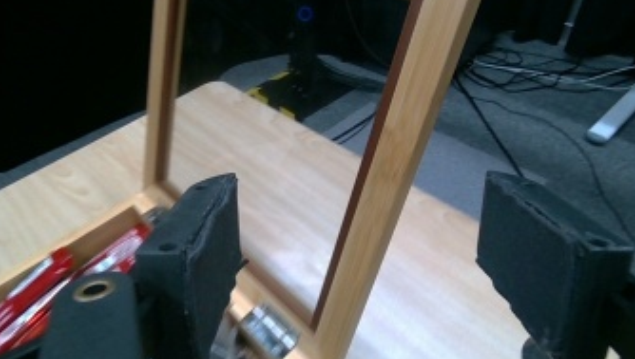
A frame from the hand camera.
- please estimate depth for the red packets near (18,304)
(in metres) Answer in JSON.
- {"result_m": 0.297}
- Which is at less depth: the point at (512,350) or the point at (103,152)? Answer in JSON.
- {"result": "point at (512,350)"}
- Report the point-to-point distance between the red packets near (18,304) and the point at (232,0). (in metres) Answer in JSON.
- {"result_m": 0.260}
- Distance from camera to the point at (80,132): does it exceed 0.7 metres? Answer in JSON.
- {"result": true}
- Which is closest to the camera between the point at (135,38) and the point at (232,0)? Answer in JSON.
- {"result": "point at (232,0)"}
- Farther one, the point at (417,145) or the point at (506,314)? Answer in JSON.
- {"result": "point at (506,314)"}
